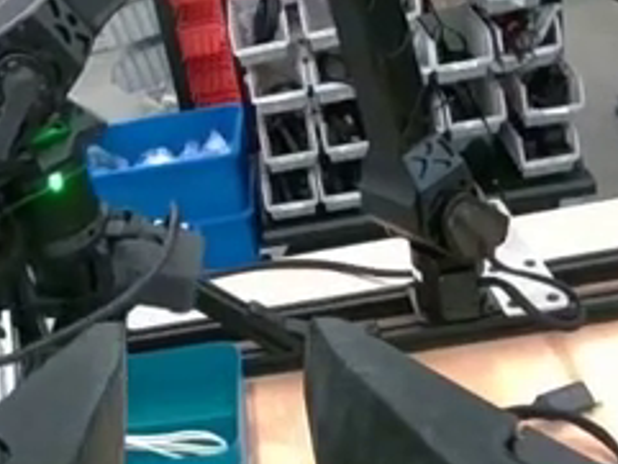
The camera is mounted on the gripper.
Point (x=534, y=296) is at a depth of 0.7 m.
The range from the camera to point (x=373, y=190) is 0.7 m.
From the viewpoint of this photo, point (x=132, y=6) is 2.7 m away.
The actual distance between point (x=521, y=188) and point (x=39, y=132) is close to 2.1 m.
